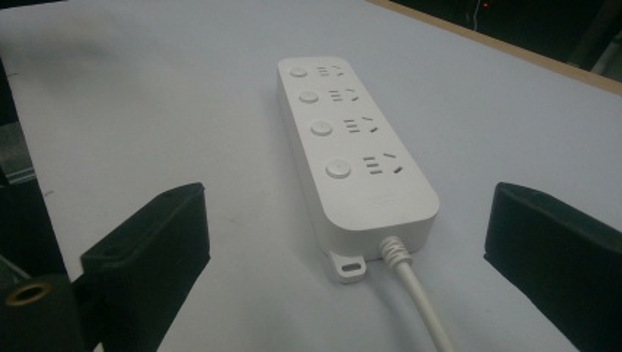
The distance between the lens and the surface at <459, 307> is 6.6in.
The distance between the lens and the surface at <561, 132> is 11.7in.
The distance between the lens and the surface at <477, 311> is 6.6in.
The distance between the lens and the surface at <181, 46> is 15.0in.
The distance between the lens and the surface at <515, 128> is 11.7in.
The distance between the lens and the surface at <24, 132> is 9.8in.
